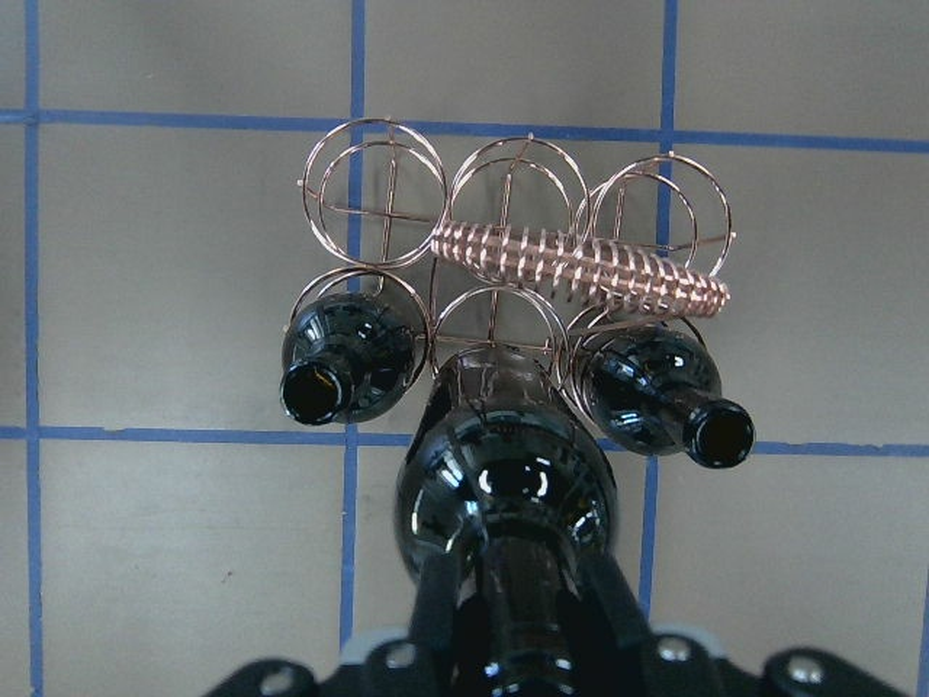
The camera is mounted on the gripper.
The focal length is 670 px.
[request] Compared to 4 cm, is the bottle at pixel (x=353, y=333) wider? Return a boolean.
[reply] true
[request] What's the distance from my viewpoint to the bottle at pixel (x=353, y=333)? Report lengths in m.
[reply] 0.337 m
